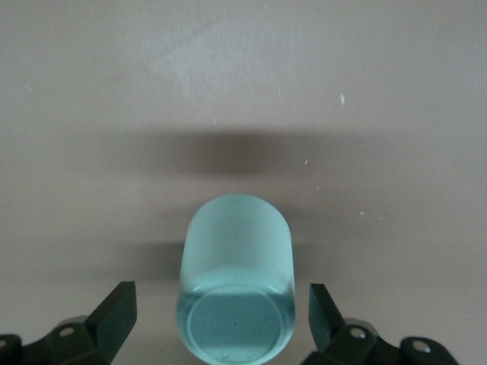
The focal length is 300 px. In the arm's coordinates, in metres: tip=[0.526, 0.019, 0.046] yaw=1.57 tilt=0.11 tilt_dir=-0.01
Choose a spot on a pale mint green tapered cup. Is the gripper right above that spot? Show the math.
Pale mint green tapered cup: pixel (236, 303)
Where the gripper would land: (226, 290)
Gap right in the picture ≈ 0.006 m
Gap up in the picture ≈ 0.016 m (measured parallel to the ground, though from here the point appears below the landing spot)
Picture right, in the arm's axes = (cos(yaw), sin(yaw)) = (cos(1.57), sin(1.57)) = (0.001, 1.000)
Picture up, in the arm's axes = (-sin(yaw), cos(yaw)) = (-1.000, 0.001)
Move = gap right × picture right + gap up × picture up = 0.006 × (0.001, 1.000) + 0.016 × (-1.000, 0.001) = (-0.016, 0.006) m
Target = tip + move = (0.526, 0.019) + (-0.016, 0.006) = (0.510, 0.025) m
Distance to move = √((-0.016)² + 0.006²) = 0.017 m
Lined up (within 0.02 m)? 0.017 < 0.02, so yes
